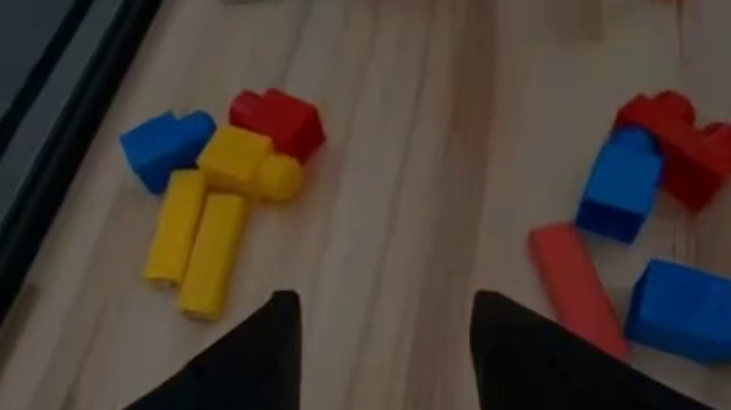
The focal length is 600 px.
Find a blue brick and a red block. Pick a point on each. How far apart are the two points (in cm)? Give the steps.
Blue brick: at (628, 164), depth ≈ 30.7 cm
Red block: at (707, 151), depth ≈ 30.3 cm
Gap in the image plane ≈ 4.0 cm
Depth gap = 30.7 - 30.3 = 0.4 cm
Total distance = sqrt(gap in the image plane^2 + depth gap^2) = sqrt(4.0^2 + 0.4^2) = 4.0 cm
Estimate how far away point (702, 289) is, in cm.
27.0
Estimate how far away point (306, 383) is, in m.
0.312
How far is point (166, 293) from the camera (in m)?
0.354
